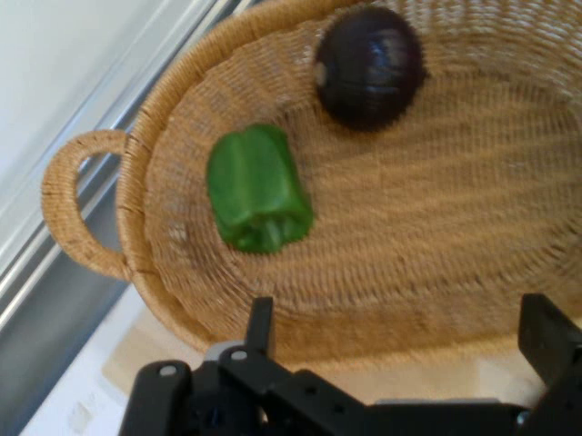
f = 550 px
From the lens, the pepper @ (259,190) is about 35.4 centimetres away.
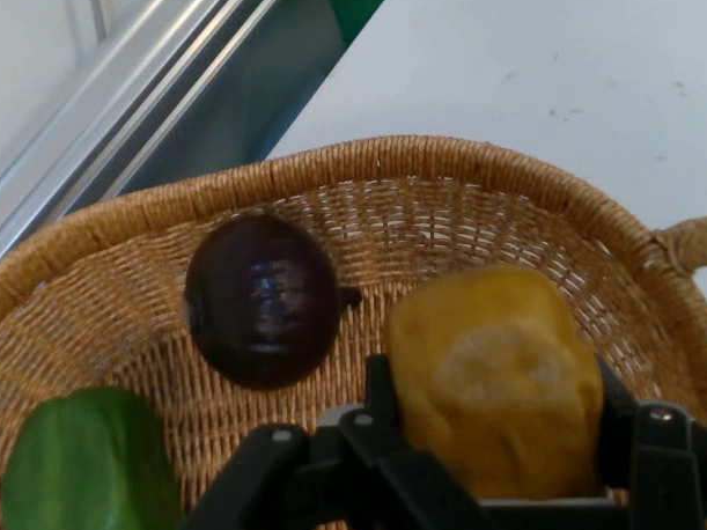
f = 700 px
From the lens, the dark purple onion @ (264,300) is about 29.7 centimetres away.
